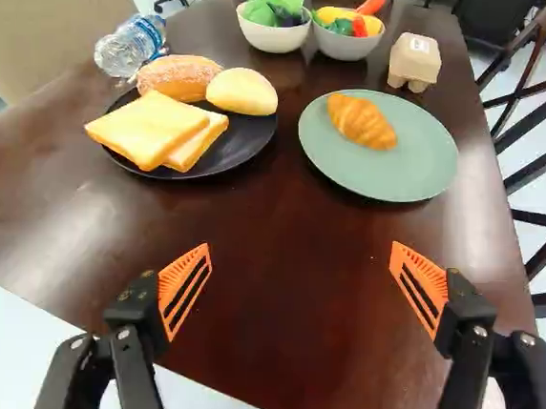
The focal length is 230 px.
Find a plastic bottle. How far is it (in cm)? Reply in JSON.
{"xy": [131, 46], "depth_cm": 39.8}
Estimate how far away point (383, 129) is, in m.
0.35
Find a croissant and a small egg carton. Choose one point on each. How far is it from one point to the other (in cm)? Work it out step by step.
Croissant: at (363, 123), depth ≈ 35.3 cm
Small egg carton: at (414, 60), depth ≈ 44.2 cm
Gap across the image ≈ 19.8 cm
Depth gap = 44.2 − 35.3 = 8.9 cm
Total distance = √(gap across the image² + depth gap²) = √(19.8² + 8.9²) = 21.7 cm
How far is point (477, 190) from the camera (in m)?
0.34
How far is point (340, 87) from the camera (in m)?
0.47
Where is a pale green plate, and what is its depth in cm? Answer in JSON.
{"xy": [421, 163], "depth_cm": 35.4}
